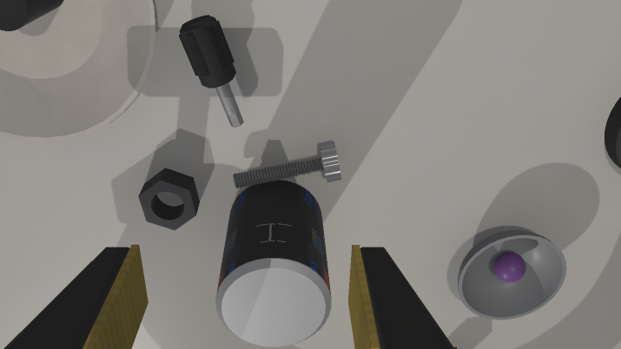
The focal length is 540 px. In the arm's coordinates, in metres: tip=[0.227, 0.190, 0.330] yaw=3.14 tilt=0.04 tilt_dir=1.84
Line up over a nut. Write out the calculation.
Nut: at (165, 211)
Where the gripper would land: (271, 22)
Gap right in the image ≈ -0.085 m
Gap up in the image ≈ -0.140 m
Image right, in the arm's axes = (cos(yaw), sin(yaw)) = (cos(3.14), sin(3.14)) = (-1.000, 0.002)
Image up, in the arm's axes = (-sin(yaw), cos(yaw)) = (-0.002, -1.000)
Move = gap right * image right + gap up * image up = -0.085 * (-1.000, 0.002) + (-0.140) * (-0.002, -1.000) = (0.085, 0.140) m
Goal = tip + move = (0.227, 0.190) + (0.085, 0.140) = (0.312, 0.330) m
Length of the move = sqrt(0.085^2 + 0.140^2) = 0.164 m
Already lined up (within 0.02 m)? 0.164 >= 0.02, so no
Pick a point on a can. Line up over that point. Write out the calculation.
Can: at (274, 266)
Where the gripper would land: (271, 22)
Gap right in the image ≈ 0.001 m
Gap up in the image ≈ -0.119 m
Image right, in the arm's axes = (cos(yaw), sin(yaw)) = (cos(3.14), sin(3.14)) = (-1.000, 0.002)
Image up, in the arm's axes = (-sin(yaw), cos(yaw)) = (-0.002, -1.000)
Move = gap right * image right + gap up * image up = 0.001 * (-1.000, 0.002) + (-0.119) * (-0.002, -1.000) = (-0.001, 0.119) m
Goal = tip + move = (0.227, 0.190) + (-0.001, 0.119) = (0.226, 0.309) m
Length of the move = sqrt((-0.001)^2 + 0.119^2) = 0.119 m
Already lined up (within 0.02 m)? 0.119 >= 0.02, so no
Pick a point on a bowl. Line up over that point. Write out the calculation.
Bowl: at (511, 295)
Where the gripper would land: (271, 22)
Gap right in the image ≈ 0.204 m
Gap up in the image ≈ -0.226 m
Image right, in the arm's axes = (cos(yaw), sin(yaw)) = (cos(3.14), sin(3.14)) = (-1.000, 0.002)
Image up, in the arm's axes = (-sin(yaw), cos(yaw)) = (-0.002, -1.000)
Move = gap right * image right + gap up * image up = 0.204 * (-1.000, 0.002) + (-0.226) * (-0.002, -1.000) = (-0.204, 0.226) m
Goal = tip + move = (0.227, 0.190) + (-0.204, 0.226) = (0.023, 0.416) m
Length of the move = sqrt((-0.204)^2 + 0.226^2) = 0.304 m
Already lined up (within 0.02 m)? 0.304 >= 0.02, so no
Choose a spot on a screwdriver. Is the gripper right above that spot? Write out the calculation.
Screwdriver: at (212, 61)
Where the gripper would land: (271, 22)
Gap right in the image ≈ -0.038 m
Gap up in the image ≈ -0.018 m
Image right, in the arm's axes = (cos(yaw), sin(yaw)) = (cos(3.14), sin(3.14)) = (-1.000, 0.002)
Image up, in the arm's axes = (-sin(yaw), cos(yaw)) = (-0.002, -1.000)
Move = gap right * image right + gap up * image up = -0.038 * (-1.000, 0.002) + (-0.018) * (-0.002, -1.000) = (0.038, 0.018) m
Goal = tip + move = (0.227, 0.190) + (0.038, 0.018) = (0.265, 0.208) m
Length of the move = sqrt(0.038^2 + 0.018^2) = 0.042 m
Lined up (within 0.02 m)? 0.042 >= 0.02, so no
